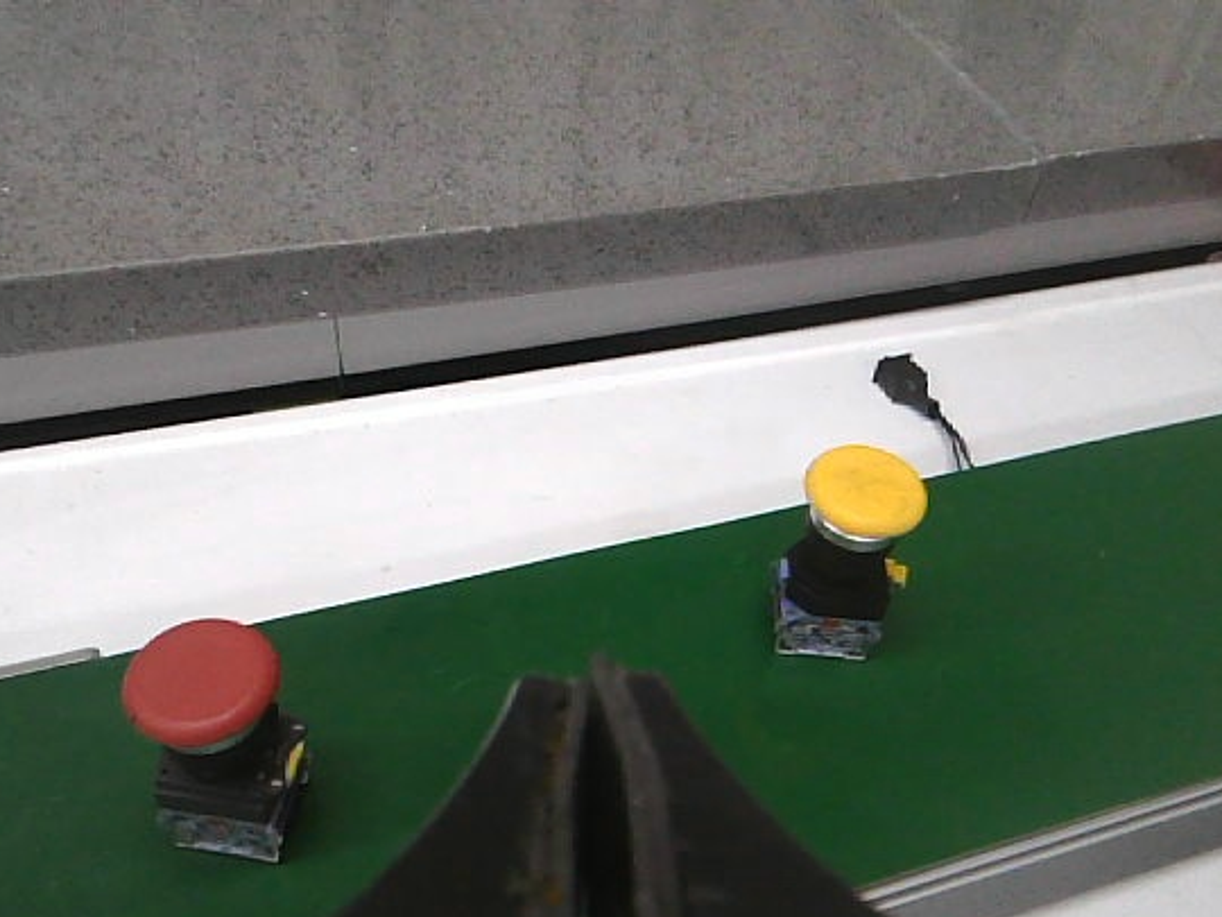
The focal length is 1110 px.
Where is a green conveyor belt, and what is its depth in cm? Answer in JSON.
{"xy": [1094, 646], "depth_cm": 39.7}
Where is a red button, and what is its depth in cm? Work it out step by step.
Pixel: (204, 678)
Edge pixels: (149, 735), (255, 629)
Apparent size = √((255 - 149)² + (735 - 629)²) = 150 px
Actual size ≈ 3.7 cm
Depth = focal length · actual size / apparent size = 1110 · 3.7 / 150 = 27.4 cm
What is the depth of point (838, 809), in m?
0.350
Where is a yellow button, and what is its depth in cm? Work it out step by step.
Pixel: (863, 487)
Edge pixels: (806, 491), (924, 491)
Apparent size = 924 - 806 = 118 px
Actual size ≈ 3.5 cm
Depth = focal length · actual size / apparent size = 1110 · 3.5 / 118 = 32.9 cm
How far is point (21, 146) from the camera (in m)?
0.535
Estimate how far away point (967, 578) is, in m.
0.415
